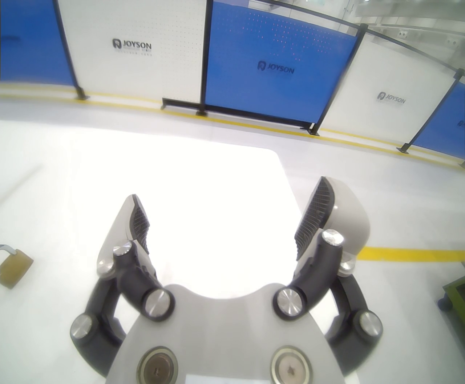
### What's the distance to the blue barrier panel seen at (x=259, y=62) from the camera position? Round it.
Approximately 1.72 m.

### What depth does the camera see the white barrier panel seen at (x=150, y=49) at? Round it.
Looks like 1.66 m.

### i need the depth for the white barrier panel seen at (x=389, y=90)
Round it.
Roughly 1.84 m from the viewpoint.

